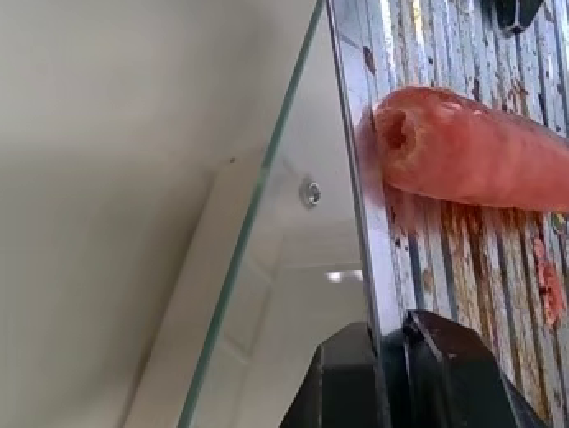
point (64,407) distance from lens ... 6 in
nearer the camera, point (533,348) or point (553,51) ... point (533,348)
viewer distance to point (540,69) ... 7 in
